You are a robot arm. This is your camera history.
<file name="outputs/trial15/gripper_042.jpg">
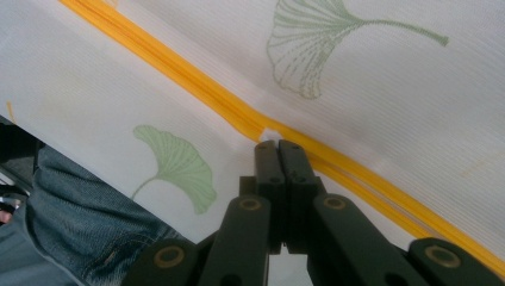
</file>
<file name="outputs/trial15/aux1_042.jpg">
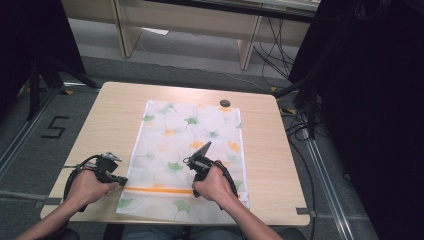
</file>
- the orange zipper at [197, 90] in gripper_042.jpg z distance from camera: 12.3 centimeters
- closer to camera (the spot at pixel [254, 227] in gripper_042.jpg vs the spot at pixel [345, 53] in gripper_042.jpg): The spot at pixel [254, 227] in gripper_042.jpg
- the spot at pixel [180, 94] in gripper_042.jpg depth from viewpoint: 12.6 centimeters
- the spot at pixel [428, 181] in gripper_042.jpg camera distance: 11.4 centimeters
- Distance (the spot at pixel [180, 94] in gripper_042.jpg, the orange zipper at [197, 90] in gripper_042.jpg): 0.9 centimeters
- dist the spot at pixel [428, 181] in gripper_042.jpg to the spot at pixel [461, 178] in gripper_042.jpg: 1.3 centimeters
